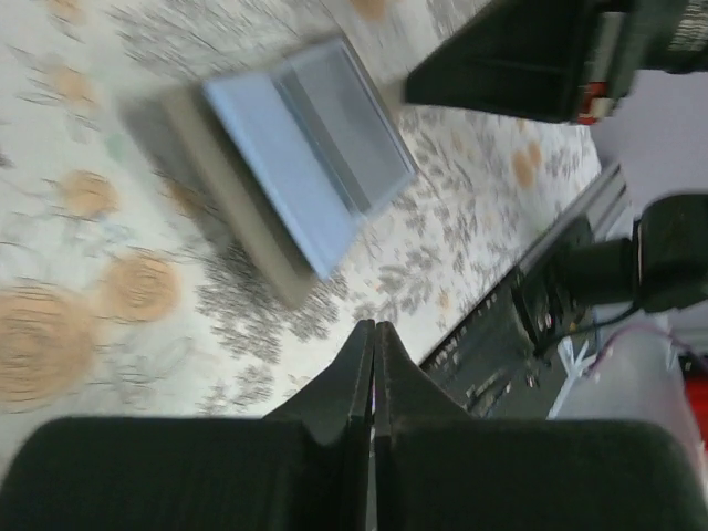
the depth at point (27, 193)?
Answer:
It's about 0.172 m away.
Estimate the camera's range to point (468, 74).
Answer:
Looks like 0.233 m.
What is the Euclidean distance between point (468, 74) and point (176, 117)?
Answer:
Roughly 0.138 m.
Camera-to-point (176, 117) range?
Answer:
Around 0.194 m.
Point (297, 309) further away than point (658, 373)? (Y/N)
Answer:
N
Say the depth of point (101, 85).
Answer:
I'd estimate 0.195 m.
